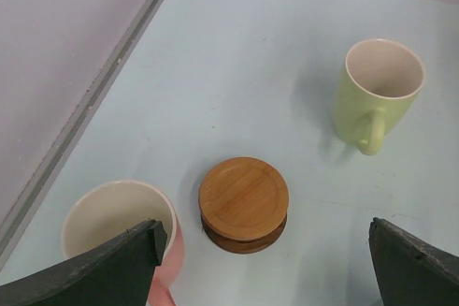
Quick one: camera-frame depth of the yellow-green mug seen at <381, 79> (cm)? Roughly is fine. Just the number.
40
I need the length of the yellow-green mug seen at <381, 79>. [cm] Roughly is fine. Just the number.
12
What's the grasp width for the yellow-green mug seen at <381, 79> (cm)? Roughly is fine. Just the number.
7
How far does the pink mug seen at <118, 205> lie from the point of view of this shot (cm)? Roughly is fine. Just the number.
30
